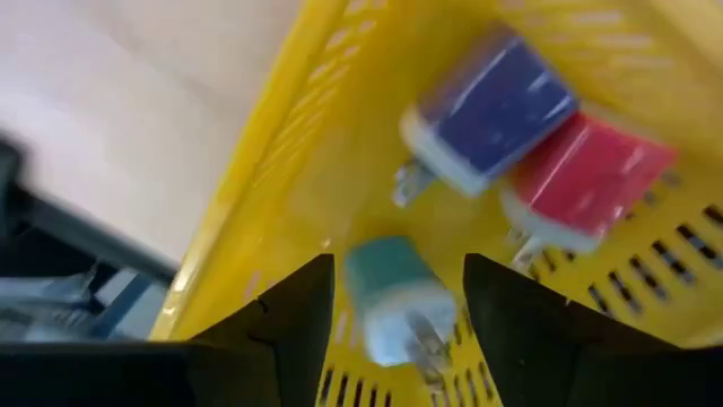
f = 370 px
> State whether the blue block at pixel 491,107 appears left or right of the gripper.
Relative to my fingers, the blue block at pixel 491,107 is on my right.
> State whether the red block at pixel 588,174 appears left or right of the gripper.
Relative to my fingers, the red block at pixel 588,174 is on my right.
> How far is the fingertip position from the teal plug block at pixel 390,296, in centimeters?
The Euclidean distance from the gripper fingertips to the teal plug block at pixel 390,296 is 1.0 centimeters.
